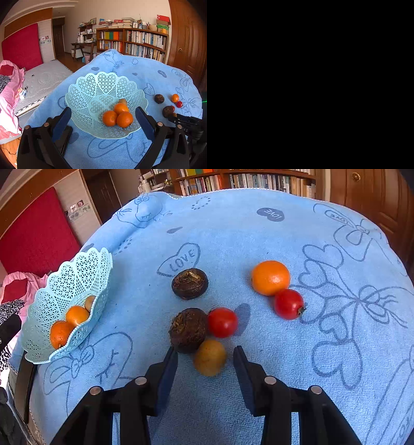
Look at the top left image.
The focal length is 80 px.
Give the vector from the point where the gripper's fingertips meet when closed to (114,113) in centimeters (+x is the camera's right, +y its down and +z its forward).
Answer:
(2.8, 3.2, 4.9)

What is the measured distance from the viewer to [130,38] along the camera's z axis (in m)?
1.241

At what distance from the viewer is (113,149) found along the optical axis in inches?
5.27

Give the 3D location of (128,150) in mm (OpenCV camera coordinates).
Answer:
(58, 146, 128)

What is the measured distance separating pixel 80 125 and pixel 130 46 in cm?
154.8

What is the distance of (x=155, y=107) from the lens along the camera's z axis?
22.2cm

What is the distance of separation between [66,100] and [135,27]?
1.492 m

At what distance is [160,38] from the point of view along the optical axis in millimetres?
832

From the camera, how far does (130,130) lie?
0.462 ft

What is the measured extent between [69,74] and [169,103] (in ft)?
4.128

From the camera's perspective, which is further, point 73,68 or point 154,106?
point 73,68

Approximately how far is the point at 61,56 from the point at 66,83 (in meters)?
4.416

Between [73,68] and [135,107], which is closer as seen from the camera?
[135,107]

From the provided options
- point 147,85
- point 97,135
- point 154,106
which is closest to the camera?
point 97,135

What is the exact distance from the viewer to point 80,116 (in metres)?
0.180

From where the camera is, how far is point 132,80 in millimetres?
339

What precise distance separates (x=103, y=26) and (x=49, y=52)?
2.560 meters

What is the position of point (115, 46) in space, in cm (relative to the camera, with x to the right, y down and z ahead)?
(27.8, -84.9, 159.6)

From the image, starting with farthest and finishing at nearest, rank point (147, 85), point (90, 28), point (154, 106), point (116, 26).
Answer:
1. point (90, 28)
2. point (116, 26)
3. point (147, 85)
4. point (154, 106)

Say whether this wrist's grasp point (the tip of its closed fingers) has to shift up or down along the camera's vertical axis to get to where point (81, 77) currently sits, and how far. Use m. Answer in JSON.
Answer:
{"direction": "up", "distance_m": 0.059}

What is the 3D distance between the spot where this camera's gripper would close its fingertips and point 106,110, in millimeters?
100

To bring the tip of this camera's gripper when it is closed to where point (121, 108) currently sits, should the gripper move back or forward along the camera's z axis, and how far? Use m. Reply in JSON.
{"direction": "forward", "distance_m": 0.062}

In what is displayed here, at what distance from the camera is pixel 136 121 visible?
0.167 meters

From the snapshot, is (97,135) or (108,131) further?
(108,131)

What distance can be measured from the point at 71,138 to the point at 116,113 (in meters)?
0.127

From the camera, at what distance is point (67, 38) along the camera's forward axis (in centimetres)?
372.4

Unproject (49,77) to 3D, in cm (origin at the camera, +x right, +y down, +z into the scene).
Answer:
(-86.8, -12.3, 109.7)
